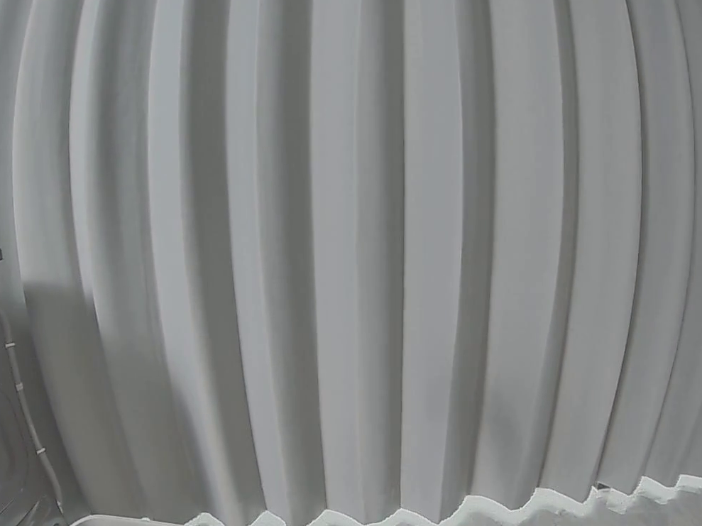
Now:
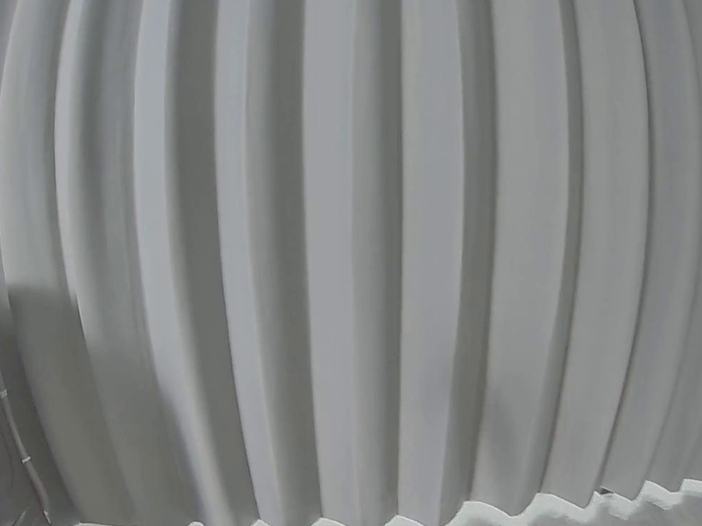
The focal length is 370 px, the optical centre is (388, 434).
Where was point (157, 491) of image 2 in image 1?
[168, 482]
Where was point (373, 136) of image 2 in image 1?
[378, 143]
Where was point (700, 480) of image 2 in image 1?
[695, 475]
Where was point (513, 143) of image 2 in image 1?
[512, 149]
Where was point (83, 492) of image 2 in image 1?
[94, 484]
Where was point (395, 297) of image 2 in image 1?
[399, 297]
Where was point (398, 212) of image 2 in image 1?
[402, 216]
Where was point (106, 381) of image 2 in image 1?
[120, 376]
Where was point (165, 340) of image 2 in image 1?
[177, 336]
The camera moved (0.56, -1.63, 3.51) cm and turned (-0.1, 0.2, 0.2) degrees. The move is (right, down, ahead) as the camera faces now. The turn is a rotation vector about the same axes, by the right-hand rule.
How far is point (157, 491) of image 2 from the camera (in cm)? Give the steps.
Match in image 1: (168, 482)
Lens distortion: too large to triangulate
Depth by eye ≈ 87.8 cm
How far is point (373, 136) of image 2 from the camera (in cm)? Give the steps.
Match in image 1: (378, 143)
Lens distortion: too large to triangulate
Depth by eye ≈ 60.2 cm
